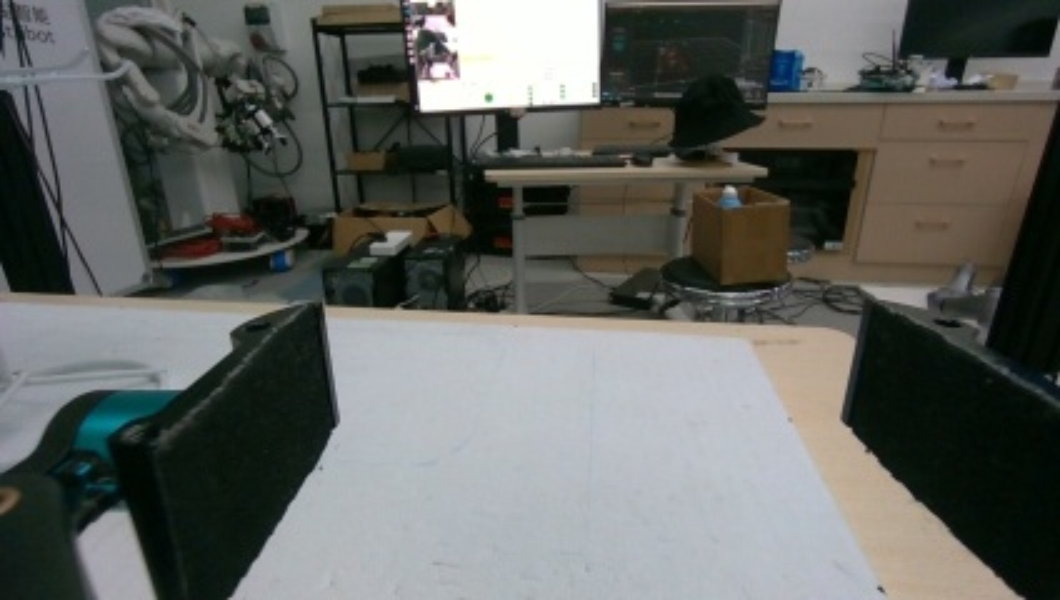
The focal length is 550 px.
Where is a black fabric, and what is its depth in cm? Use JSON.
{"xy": [711, 118], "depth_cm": 152.3}
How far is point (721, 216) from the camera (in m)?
1.222
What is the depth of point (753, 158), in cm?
253.2
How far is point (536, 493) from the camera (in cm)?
27.9
